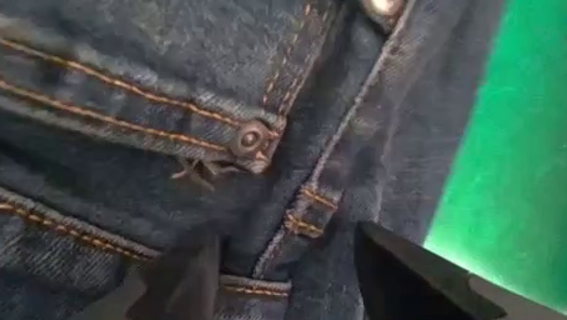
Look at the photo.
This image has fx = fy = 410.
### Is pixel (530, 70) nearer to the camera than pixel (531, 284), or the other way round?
Pixel (530, 70) is the nearer one.

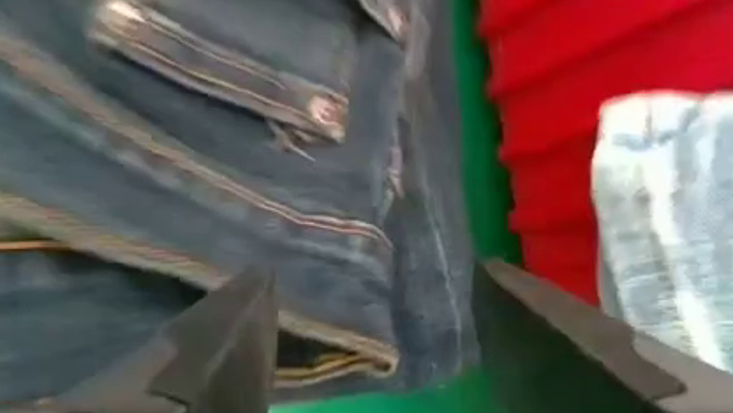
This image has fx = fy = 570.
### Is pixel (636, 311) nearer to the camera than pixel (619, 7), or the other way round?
Pixel (636, 311) is the nearer one.

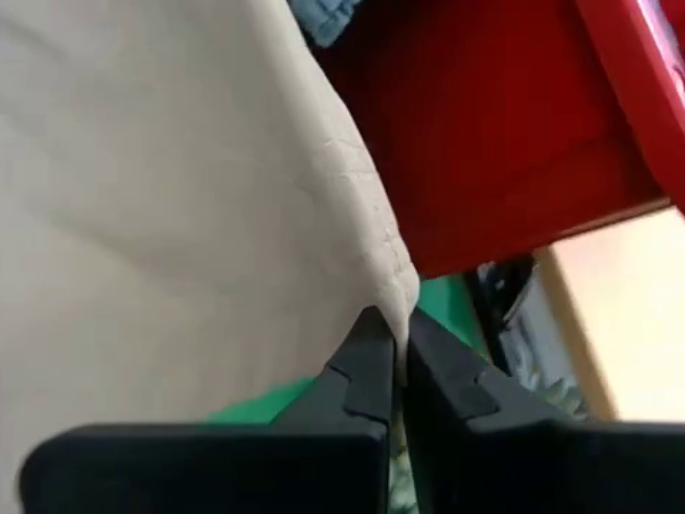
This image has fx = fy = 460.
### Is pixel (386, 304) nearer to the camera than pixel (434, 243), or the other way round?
Pixel (386, 304) is the nearer one.

